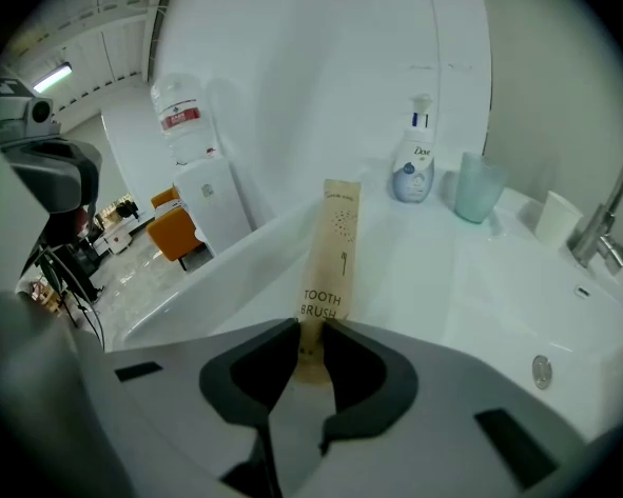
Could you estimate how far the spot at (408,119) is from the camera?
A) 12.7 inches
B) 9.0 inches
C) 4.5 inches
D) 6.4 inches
B) 9.0 inches

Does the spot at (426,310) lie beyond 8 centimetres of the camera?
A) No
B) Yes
B) Yes

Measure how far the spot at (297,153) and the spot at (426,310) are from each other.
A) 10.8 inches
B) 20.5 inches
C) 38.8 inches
B) 20.5 inches

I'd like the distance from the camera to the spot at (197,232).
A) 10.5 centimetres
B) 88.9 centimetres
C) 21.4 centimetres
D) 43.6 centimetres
B) 88.9 centimetres

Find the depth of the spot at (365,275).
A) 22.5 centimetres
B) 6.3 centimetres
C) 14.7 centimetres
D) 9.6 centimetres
C) 14.7 centimetres

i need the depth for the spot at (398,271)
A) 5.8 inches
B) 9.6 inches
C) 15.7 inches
A) 5.8 inches

